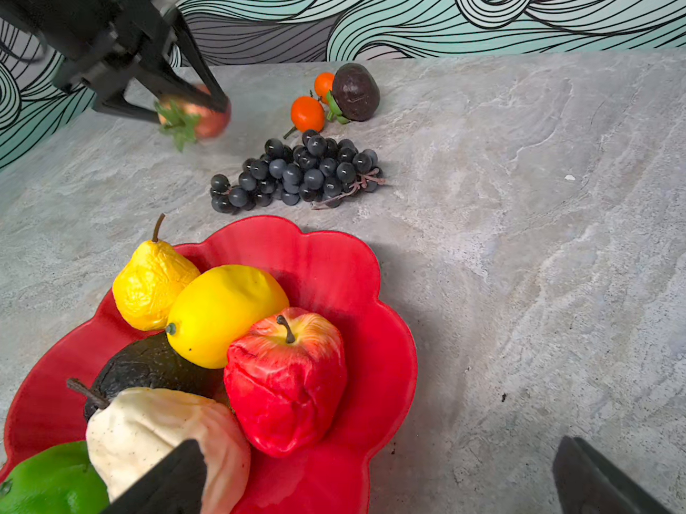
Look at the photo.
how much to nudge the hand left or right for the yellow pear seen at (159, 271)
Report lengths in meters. Left: 0.147 metres.
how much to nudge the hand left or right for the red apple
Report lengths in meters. Left: 0.045 metres.
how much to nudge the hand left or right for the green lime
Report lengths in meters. Left: 0.154 metres.
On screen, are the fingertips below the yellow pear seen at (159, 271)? Yes.
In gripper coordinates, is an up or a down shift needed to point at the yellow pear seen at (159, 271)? Down.
